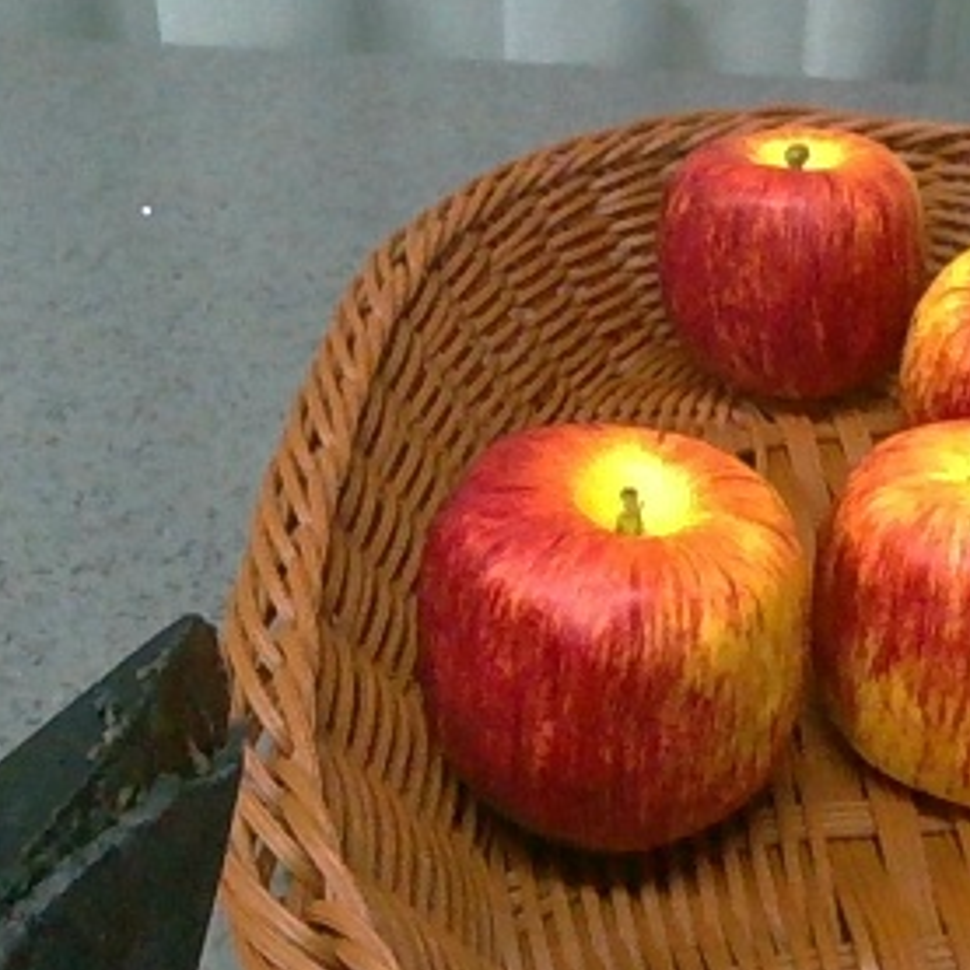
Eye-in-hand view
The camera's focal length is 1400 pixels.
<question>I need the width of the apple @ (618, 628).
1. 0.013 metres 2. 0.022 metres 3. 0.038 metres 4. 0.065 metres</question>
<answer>4.</answer>
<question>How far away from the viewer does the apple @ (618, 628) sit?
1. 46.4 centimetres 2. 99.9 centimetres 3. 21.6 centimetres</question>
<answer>3.</answer>
